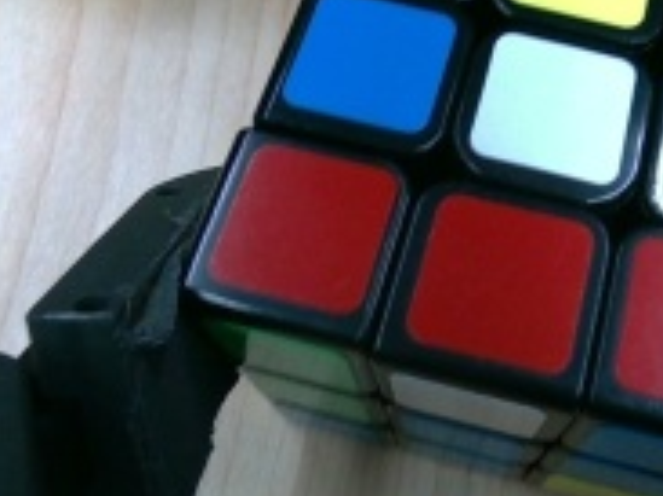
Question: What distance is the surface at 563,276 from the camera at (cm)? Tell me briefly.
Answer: About 6.4 cm from the camera.

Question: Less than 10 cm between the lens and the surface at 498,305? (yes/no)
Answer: yes

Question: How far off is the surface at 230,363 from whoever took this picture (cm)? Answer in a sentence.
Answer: It's roughly 8.3 cm from the lens.

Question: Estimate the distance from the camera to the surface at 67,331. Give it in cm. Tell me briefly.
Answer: Roughly 6.5 cm.

